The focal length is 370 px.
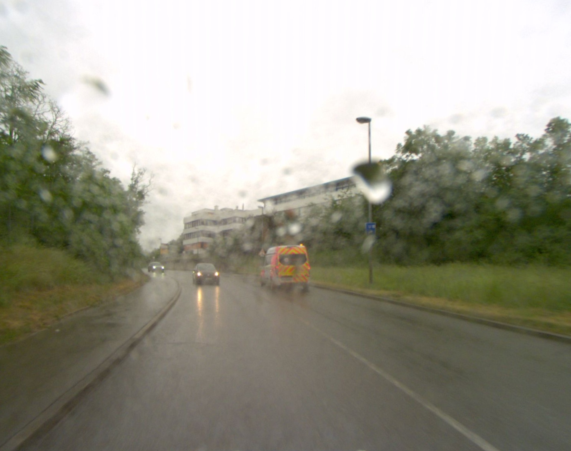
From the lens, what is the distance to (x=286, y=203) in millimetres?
73593

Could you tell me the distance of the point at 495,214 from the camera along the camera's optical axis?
81.9 feet

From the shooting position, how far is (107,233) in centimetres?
1872

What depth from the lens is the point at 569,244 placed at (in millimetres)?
22205

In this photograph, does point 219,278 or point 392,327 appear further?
point 219,278

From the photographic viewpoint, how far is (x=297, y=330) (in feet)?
28.7

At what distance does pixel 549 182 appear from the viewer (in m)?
33.4

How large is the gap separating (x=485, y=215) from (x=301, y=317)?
797 inches

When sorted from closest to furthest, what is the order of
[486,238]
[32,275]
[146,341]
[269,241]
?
[146,341] → [32,275] → [486,238] → [269,241]

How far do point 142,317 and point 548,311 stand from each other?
9.74m

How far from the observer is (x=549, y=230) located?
23.1 meters

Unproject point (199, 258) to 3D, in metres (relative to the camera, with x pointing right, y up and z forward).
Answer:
(-16.34, -6.27, 67.11)

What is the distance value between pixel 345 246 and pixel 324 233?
4.22 metres

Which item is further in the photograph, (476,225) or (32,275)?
(476,225)

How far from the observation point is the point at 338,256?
130ft

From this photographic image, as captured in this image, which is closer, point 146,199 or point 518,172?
point 518,172

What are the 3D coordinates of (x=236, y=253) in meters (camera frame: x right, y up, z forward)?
(-8.17, -4.58, 58.46)

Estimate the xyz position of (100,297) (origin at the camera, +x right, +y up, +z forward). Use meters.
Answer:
(-6.81, -2.61, 12.61)

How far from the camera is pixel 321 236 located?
45.6 m

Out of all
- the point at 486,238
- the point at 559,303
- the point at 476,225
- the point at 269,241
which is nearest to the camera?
the point at 559,303

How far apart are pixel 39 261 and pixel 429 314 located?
12.4 meters

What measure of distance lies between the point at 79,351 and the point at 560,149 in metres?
37.3

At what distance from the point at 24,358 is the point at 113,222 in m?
14.7
